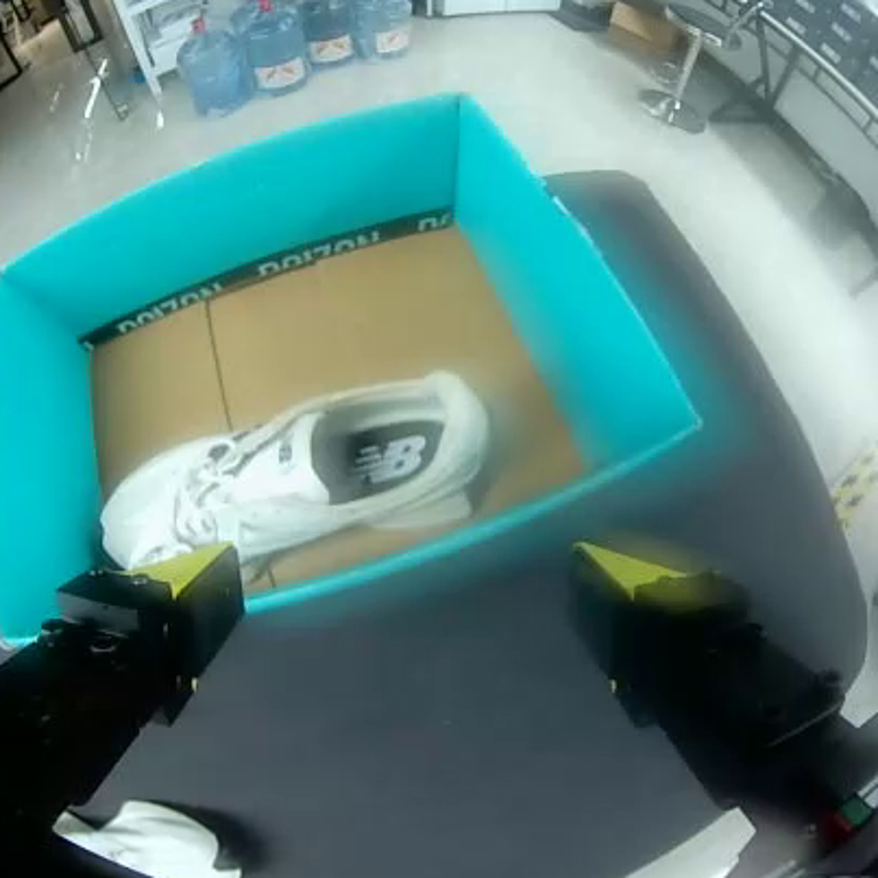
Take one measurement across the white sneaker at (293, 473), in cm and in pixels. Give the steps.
Actual span ≈ 7.3 cm
Edges: (281, 415), (307, 541)
Span in pixels = √((307 - 281)² + (541 - 415)²) = 129 px
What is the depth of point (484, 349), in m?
0.38
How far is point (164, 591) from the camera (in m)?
0.07
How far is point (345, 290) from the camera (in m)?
0.40
